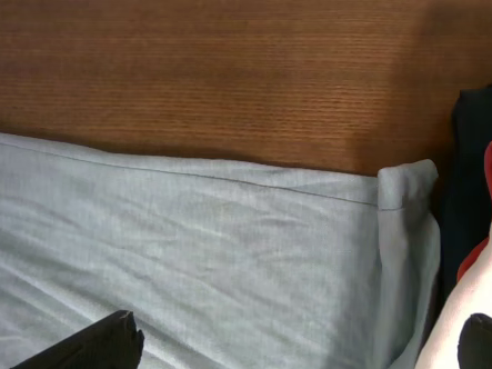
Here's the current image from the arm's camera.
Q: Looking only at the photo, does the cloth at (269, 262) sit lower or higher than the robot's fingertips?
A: Higher.
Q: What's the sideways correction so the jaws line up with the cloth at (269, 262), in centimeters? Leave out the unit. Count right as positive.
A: -1.8
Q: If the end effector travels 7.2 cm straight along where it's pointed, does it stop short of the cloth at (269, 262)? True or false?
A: True.
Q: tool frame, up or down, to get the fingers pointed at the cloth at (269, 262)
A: down
